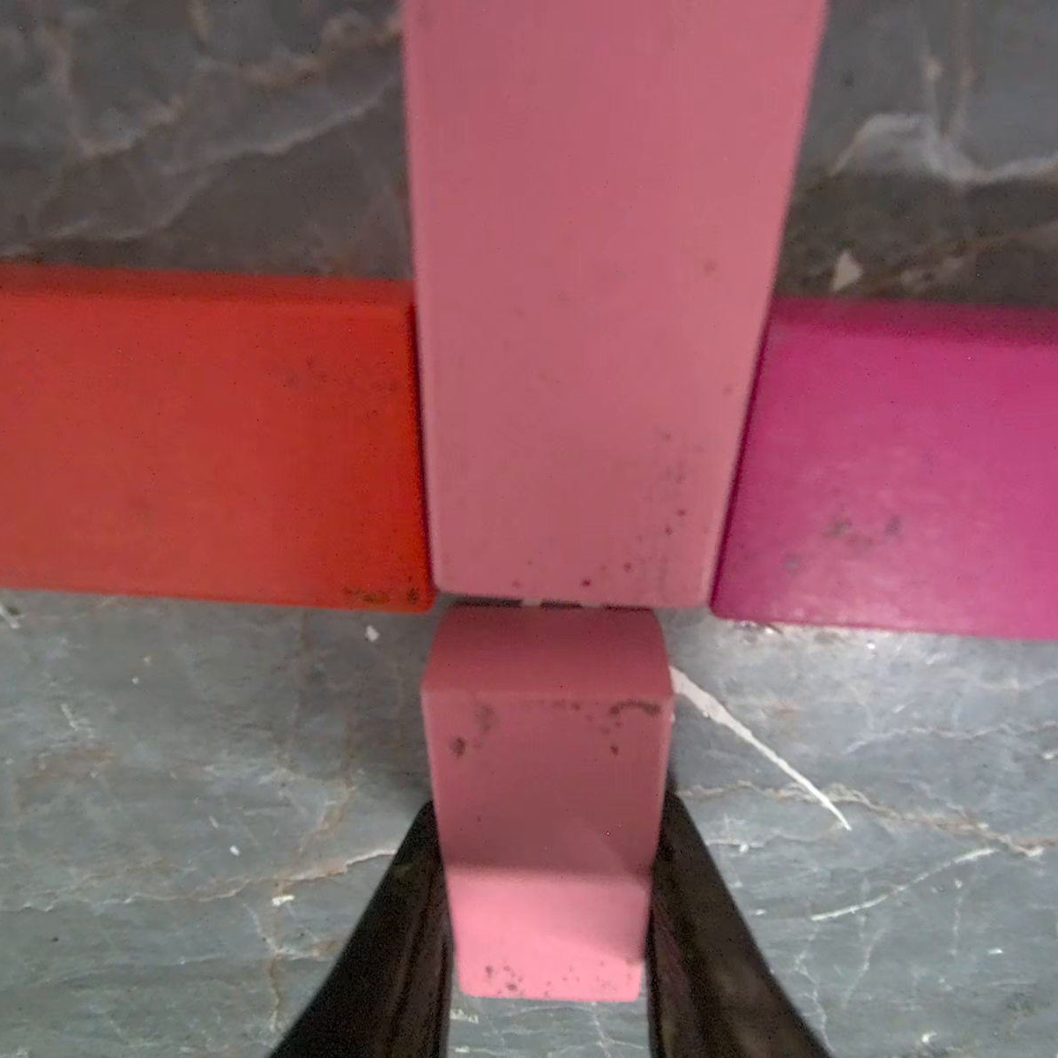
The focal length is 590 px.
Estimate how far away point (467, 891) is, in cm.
7.8
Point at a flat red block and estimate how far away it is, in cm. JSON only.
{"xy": [110, 440], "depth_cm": 5.4}
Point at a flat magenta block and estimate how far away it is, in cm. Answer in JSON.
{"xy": [1033, 475], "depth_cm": 5.2}
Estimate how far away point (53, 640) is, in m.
0.085
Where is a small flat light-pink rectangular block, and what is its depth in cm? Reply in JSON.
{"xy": [543, 733], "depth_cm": 6.8}
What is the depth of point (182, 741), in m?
0.092
